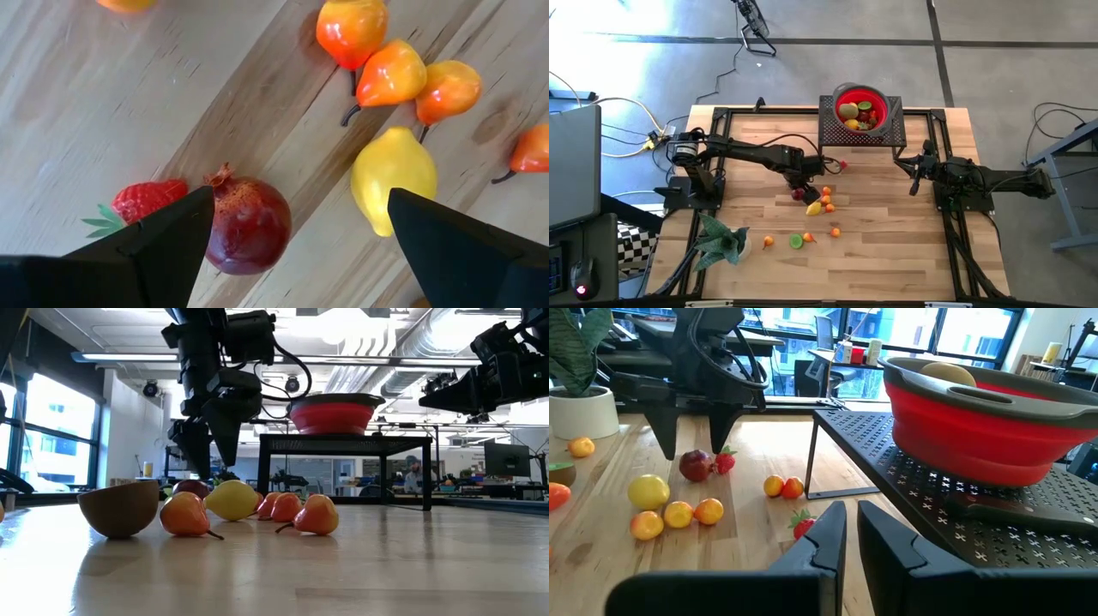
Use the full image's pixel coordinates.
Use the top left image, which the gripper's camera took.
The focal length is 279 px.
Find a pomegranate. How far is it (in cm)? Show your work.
Position in the image: (249, 224)
Edges: (247, 177), (248, 274)
Size in the image = √((248 - 247)² + (274 - 177)²) = 97 px
Real size ≈ 4.5 cm
Distance from the camera = focal length × real size / size in the image = 279 × 4.5 / 97 = 12.9 cm
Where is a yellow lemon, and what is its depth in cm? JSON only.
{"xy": [392, 178], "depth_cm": 13.8}
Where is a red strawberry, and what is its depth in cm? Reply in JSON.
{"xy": [150, 198], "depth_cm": 13.1}
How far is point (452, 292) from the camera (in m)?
0.073
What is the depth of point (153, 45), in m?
0.131
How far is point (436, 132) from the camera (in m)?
0.178
